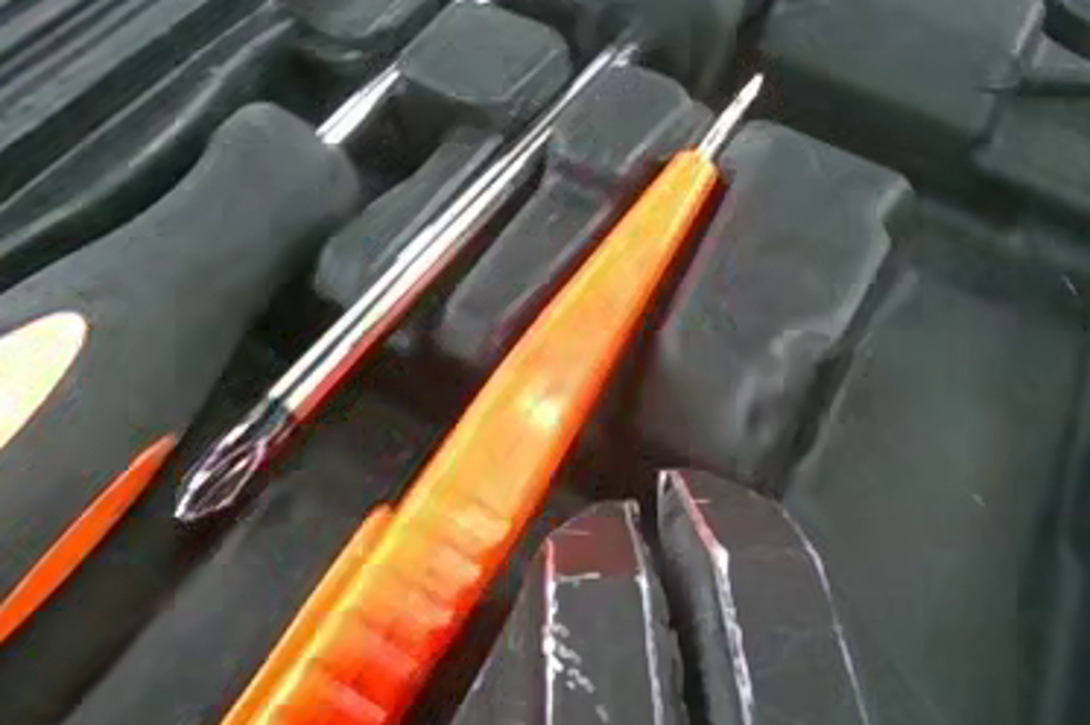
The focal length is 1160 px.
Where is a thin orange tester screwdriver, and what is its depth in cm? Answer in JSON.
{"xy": [433, 574], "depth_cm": 10.1}
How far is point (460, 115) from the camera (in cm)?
14.1
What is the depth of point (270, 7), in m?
0.147
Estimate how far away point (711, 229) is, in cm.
12.9
